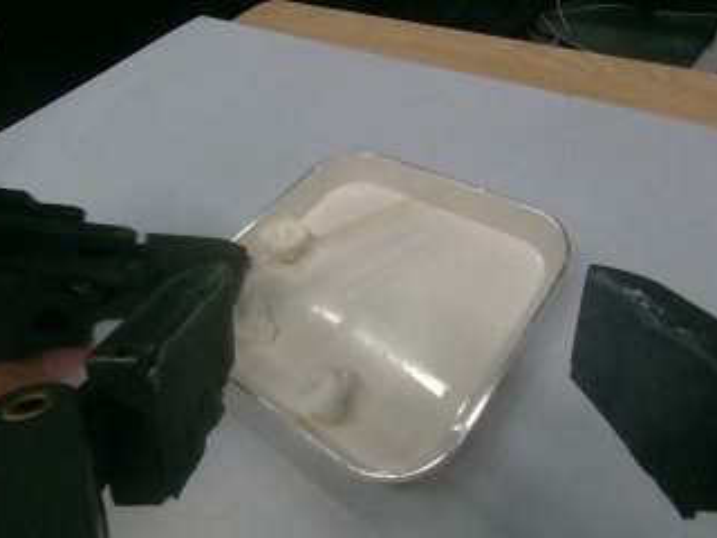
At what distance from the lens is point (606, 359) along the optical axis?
0.286 feet

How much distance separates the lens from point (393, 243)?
261mm

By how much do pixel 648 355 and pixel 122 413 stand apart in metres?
0.078

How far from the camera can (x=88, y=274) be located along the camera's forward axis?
0.159 m

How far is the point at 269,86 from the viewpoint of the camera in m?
0.399

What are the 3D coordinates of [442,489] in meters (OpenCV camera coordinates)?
(0.031, 0.081, 0.179)

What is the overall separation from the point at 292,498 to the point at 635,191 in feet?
0.753

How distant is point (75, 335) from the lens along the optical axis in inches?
6.13

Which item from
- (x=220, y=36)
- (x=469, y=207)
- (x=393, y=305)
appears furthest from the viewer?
(x=220, y=36)

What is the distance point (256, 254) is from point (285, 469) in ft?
0.387

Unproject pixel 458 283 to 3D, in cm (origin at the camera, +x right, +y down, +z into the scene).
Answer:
(4.8, 0.7, 23.8)

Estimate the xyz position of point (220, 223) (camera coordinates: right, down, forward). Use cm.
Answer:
(-8.4, -2.8, 29.6)

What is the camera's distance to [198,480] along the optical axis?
0.641 ft

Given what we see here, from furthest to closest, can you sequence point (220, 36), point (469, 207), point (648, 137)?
point (220, 36) > point (648, 137) > point (469, 207)

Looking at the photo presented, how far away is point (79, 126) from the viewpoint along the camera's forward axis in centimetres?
40.4

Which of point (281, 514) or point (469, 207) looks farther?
point (469, 207)

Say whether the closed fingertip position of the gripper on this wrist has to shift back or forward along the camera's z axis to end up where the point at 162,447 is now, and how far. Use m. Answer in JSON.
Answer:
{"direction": "back", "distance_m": 0.047}

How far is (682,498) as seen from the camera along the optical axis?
7.0cm

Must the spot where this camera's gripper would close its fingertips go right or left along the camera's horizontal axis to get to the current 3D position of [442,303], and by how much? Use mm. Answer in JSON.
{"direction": "right", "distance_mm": 32}

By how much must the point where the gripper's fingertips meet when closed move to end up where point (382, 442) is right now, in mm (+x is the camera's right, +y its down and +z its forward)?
(1, 62, 80)

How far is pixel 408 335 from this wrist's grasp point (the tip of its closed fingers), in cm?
11.4

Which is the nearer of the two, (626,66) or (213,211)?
(213,211)

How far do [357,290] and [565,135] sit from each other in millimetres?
168

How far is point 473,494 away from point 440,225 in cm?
13.7

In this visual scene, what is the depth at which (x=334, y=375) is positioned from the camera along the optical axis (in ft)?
0.694

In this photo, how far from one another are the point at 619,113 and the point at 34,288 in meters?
0.325

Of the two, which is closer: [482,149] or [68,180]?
[482,149]
